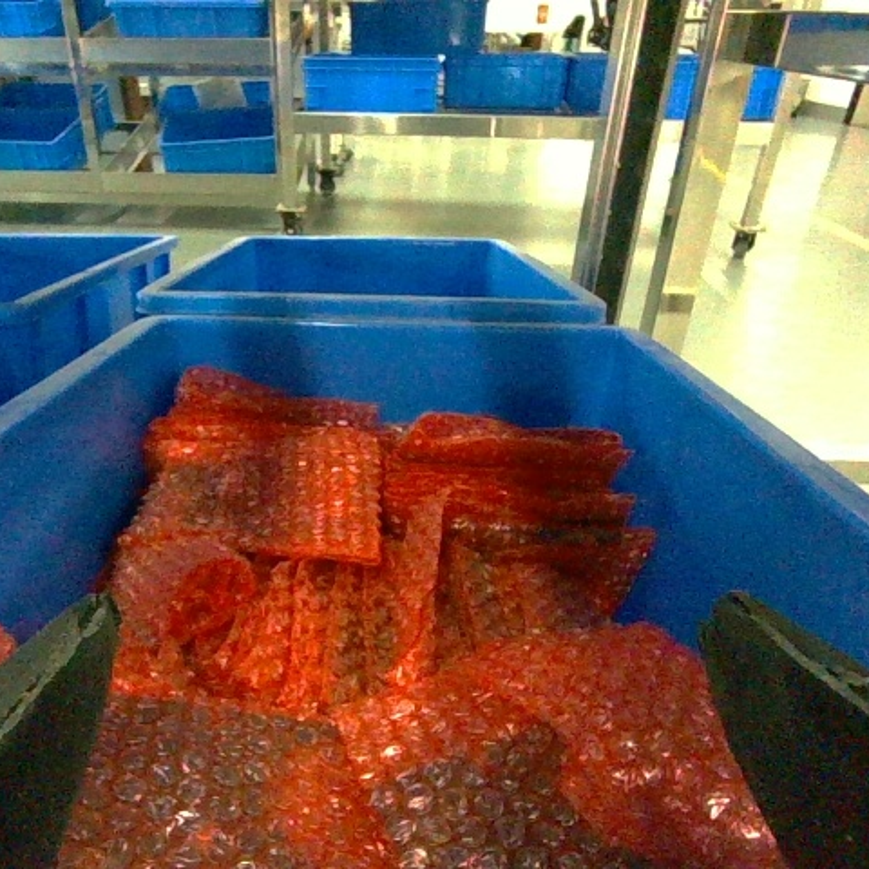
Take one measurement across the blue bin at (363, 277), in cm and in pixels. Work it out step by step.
Physical size ~ 35.0 cm
Edge pixels: (169, 275), (567, 281)
Size in pixels = sqrt((567 - 169)**2 + (281 - 275)**2) = 398 px
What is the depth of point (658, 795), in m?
0.21
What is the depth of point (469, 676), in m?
0.27
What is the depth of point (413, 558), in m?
0.36
